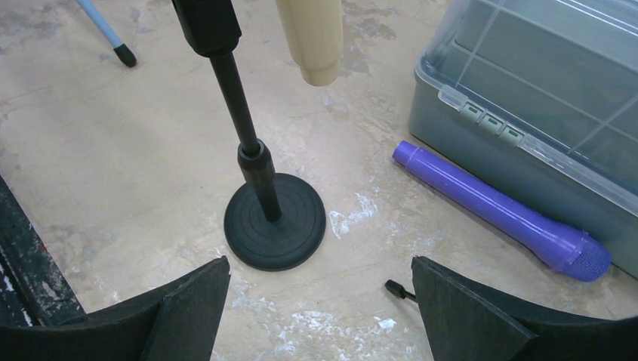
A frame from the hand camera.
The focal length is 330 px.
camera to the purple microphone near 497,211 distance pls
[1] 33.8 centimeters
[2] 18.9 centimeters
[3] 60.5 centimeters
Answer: [1] 33.8 centimeters
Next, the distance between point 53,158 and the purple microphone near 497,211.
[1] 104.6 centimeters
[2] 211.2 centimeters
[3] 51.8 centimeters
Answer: [3] 51.8 centimeters
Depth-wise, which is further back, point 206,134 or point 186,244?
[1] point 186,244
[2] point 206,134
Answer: [2] point 206,134
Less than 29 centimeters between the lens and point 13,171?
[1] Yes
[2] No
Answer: [2] No
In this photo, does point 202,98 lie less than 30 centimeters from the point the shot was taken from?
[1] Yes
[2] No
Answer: [2] No
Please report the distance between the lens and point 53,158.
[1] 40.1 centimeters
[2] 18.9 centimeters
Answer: [1] 40.1 centimeters
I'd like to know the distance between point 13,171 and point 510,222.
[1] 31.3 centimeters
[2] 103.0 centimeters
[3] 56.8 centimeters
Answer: [3] 56.8 centimeters
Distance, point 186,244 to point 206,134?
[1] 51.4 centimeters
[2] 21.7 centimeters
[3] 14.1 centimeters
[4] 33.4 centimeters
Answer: [3] 14.1 centimeters
